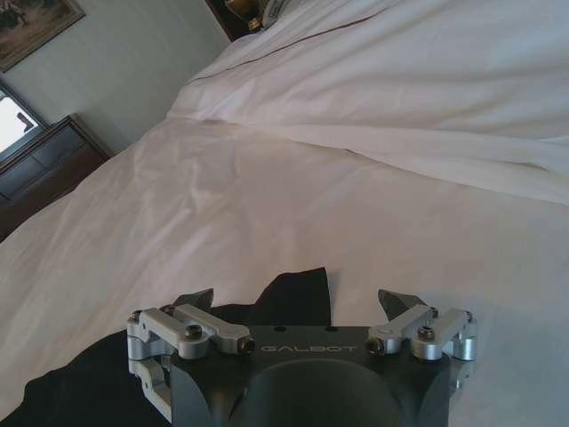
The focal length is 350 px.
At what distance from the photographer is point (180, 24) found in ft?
10.234

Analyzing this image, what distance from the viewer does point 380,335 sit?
123mm

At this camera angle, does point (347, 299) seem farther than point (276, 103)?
No

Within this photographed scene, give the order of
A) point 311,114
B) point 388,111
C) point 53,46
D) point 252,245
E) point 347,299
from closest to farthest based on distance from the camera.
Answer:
point 347,299, point 388,111, point 252,245, point 311,114, point 53,46

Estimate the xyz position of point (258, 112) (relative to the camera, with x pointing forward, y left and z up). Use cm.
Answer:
(56.6, 3.6, 16.9)

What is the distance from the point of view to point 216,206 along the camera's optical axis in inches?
18.25

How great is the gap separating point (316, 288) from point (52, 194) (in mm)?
3026

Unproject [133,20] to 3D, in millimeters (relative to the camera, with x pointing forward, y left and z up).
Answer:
(2969, 1263, 1685)

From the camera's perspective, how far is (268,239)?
357 millimetres

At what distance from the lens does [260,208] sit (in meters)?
0.405

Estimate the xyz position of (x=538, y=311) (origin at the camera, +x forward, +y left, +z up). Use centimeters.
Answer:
(17.7, -13.2, -4.9)

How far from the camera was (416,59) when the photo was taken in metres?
0.307

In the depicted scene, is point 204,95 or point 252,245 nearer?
point 252,245

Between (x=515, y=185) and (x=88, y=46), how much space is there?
137.53 inches

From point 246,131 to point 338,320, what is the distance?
57.0 cm

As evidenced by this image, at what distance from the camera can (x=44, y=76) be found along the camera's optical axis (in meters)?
2.831

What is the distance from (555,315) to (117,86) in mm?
3510

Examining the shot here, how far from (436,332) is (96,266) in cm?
59.1

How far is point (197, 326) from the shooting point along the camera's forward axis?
0.134m

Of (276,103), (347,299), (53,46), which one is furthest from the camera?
(53,46)

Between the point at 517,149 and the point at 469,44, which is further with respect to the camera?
the point at 469,44

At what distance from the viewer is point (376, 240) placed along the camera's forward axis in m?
0.280

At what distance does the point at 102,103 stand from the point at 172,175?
2.850 m
